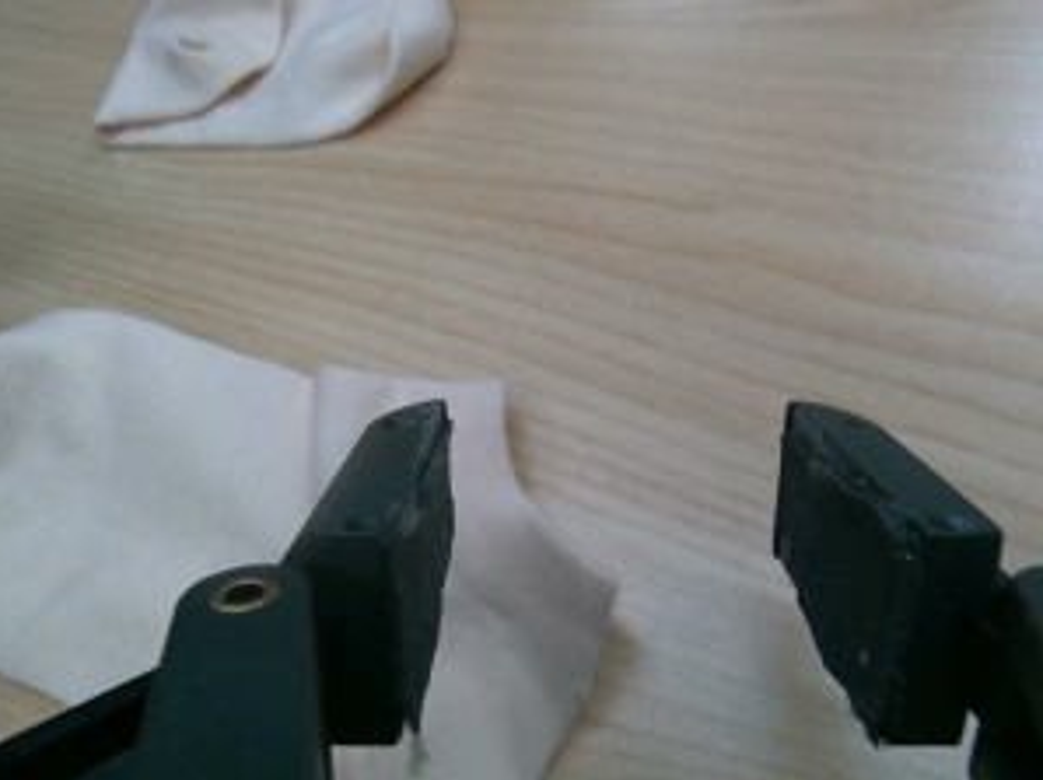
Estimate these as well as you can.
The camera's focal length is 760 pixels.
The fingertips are 3.1 cm off the table.
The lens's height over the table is 12.8 cm.
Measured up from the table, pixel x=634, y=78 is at 0.0 cm.
